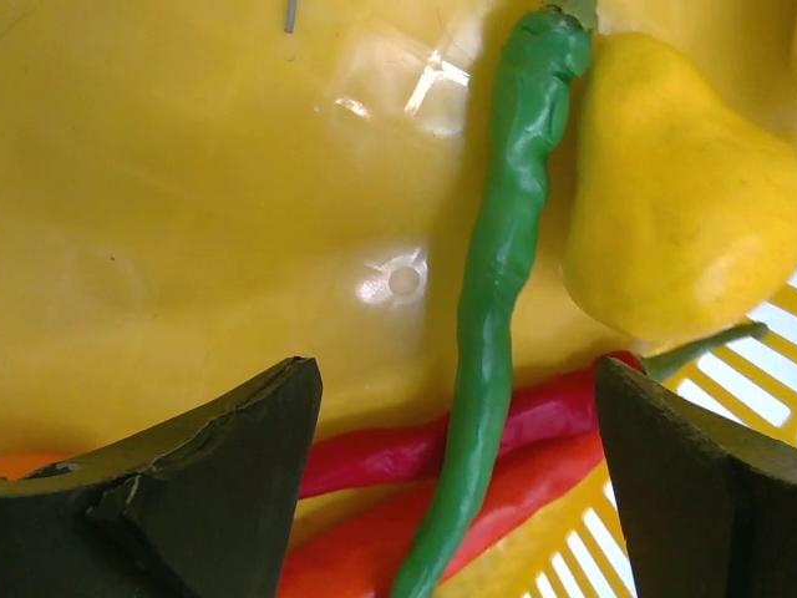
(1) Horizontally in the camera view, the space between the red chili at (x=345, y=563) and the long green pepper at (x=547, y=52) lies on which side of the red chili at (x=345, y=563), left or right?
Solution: Right.
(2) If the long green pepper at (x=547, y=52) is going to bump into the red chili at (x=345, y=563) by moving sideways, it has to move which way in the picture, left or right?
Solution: Left.
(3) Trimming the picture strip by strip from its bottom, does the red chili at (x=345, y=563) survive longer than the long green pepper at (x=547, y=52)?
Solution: No.
